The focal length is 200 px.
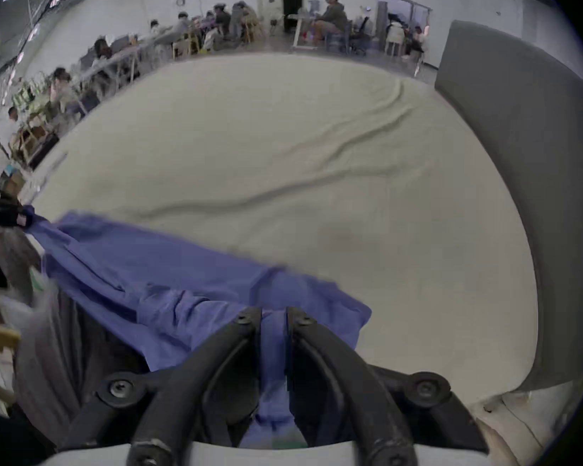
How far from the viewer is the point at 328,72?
0.691 meters

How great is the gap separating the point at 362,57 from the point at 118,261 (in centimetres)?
490.0

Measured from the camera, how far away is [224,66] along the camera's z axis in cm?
74.0

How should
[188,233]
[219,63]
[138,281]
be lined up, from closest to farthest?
[138,281]
[188,233]
[219,63]

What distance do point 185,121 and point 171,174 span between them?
0.224 metres

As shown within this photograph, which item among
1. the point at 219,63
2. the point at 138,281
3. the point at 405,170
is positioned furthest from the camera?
the point at 219,63

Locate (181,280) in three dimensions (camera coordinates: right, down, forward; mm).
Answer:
(-142, 64, 232)

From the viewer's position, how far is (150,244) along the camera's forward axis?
0.250 metres

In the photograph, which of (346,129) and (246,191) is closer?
(246,191)

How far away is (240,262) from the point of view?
258mm

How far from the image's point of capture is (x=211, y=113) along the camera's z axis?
463mm

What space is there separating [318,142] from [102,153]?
2.044 ft

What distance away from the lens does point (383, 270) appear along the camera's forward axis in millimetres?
268

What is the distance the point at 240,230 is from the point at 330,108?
445 mm

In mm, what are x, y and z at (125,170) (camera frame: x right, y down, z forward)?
(-386, -143, 348)

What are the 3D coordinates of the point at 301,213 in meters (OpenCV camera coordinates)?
(0.016, -0.030, 0.306)

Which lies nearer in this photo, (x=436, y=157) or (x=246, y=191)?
(x=246, y=191)

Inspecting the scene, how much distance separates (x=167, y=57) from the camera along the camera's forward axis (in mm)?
2985

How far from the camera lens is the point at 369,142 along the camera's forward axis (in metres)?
0.412

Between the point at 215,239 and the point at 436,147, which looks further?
the point at 436,147

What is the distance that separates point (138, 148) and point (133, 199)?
0.198m

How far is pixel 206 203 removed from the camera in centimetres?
30.6

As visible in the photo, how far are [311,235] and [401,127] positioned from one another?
0.452 meters
